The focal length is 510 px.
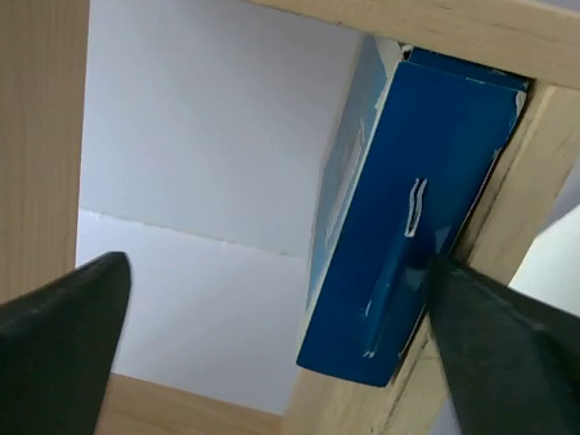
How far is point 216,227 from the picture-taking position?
2.157 feet

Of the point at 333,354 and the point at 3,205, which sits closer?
the point at 333,354

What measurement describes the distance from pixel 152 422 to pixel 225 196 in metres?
0.270

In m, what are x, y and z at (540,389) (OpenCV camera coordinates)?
(0.041, 0.028, 0.084)

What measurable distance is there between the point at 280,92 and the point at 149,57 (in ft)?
0.441

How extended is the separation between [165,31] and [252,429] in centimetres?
37.0

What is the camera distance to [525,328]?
8.9 cm

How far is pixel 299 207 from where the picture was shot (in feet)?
1.978

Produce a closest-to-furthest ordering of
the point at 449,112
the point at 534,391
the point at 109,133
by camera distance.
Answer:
the point at 534,391, the point at 449,112, the point at 109,133

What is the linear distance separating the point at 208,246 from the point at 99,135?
198 millimetres

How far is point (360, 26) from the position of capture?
11.5cm

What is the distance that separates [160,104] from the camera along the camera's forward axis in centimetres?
52.8

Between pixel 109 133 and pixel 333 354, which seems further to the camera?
pixel 109 133

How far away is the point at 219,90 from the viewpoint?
1.641ft

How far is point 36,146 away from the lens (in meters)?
0.295

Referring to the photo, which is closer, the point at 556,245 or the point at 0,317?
the point at 0,317

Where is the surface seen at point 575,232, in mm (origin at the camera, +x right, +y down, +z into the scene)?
(256, 13, 459)

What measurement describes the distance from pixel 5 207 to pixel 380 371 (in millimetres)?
221

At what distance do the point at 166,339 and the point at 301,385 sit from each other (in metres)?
0.254

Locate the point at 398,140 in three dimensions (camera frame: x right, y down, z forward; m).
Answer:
(0.029, -0.021, 0.135)

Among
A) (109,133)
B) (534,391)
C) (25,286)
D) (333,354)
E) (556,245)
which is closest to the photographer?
(534,391)

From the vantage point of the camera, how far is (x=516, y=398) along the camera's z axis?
92 millimetres

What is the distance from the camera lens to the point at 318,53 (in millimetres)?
452
